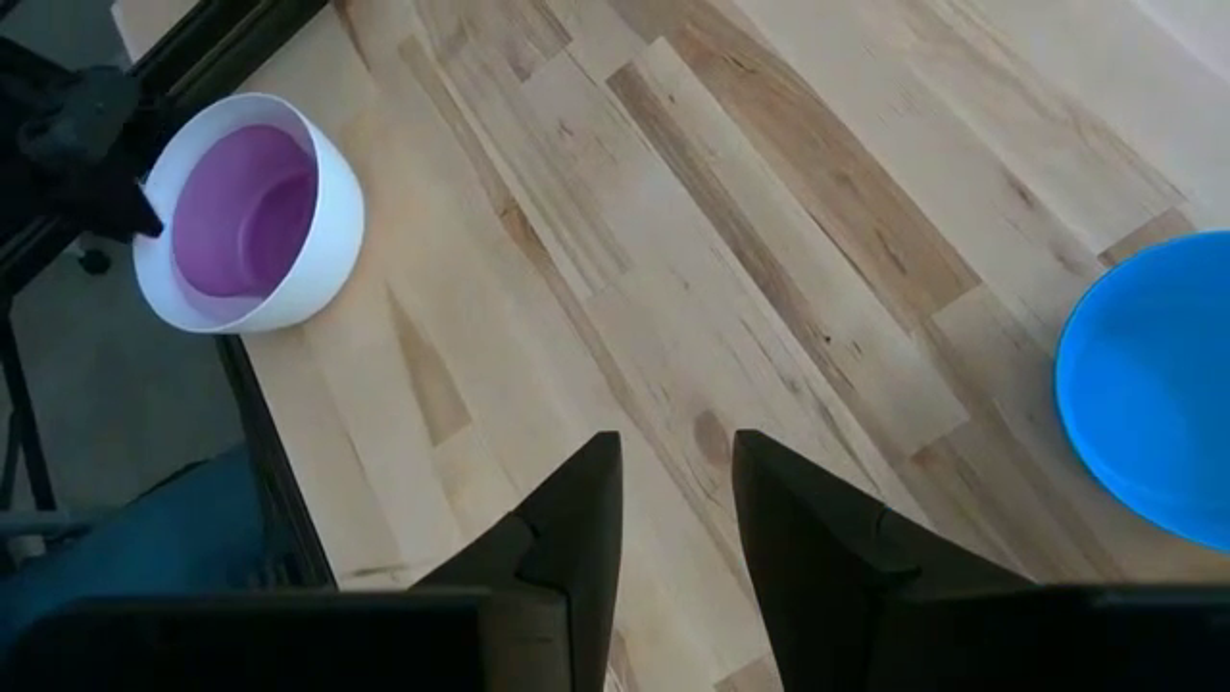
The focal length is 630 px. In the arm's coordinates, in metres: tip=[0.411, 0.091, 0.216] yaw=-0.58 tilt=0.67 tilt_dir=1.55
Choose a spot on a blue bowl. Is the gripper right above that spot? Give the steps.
Blue bowl: at (1142, 362)
Going straight down, the gripper lands at: (824, 469)
Error right in the picture: about 0.139 m
Error up in the picture: about 0.047 m
Picture right, in the arm's axes = (cos(yaw), sin(yaw)) = (cos(-0.58), sin(-0.58)) = (0.836, -0.548)
Picture up, in the arm's axes = (-sin(yaw), cos(yaw)) = (0.548, 0.836)
Move = error right * picture right + error up * picture up = 0.139 * (0.836, -0.548) + 0.047 * (0.548, 0.836) = (0.142, -0.037) m
Target = tip + move = (0.411, 0.091) + (0.142, -0.037) = (0.553, 0.054) m
Distance to move = sqrt(0.142^2 + (-0.037)^2) = 0.147 m
Lined up (within 0.02 m)? 0.147 >= 0.02, so no
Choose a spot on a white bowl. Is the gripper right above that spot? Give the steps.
White bowl: at (198, 314)
Going straight down, the gripper lands at: (824, 469)
Error right in the picture: about -0.378 m
Error up in the picture: about 0.098 m
Picture right, in the arm's axes = (cos(yaw), sin(yaw)) = (cos(-0.58), sin(-0.58)) = (0.836, -0.548)
Picture up, in the arm's axes = (-sin(yaw), cos(yaw)) = (0.548, 0.836)
Move = error right * picture right + error up * picture up = -0.378 * (0.836, -0.548) + 0.098 * (0.548, 0.836) = (-0.262, 0.289) m
Target = tip + move = (0.411, 0.091) + (-0.262, 0.289) = (0.149, 0.380) m
Distance to move = sqrt((-0.262)^2 + 0.289^2) = 0.390 m
Lined up (within 0.02 m)? 0.390 >= 0.02, so no
